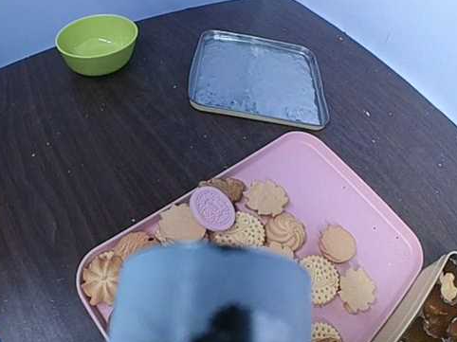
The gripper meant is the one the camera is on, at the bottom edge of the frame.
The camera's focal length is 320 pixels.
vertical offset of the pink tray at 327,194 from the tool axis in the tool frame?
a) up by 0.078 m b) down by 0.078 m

b) down by 0.078 m

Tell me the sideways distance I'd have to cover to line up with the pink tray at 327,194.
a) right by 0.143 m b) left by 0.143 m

a) right by 0.143 m

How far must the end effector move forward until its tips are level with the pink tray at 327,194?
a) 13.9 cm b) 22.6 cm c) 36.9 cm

b) 22.6 cm

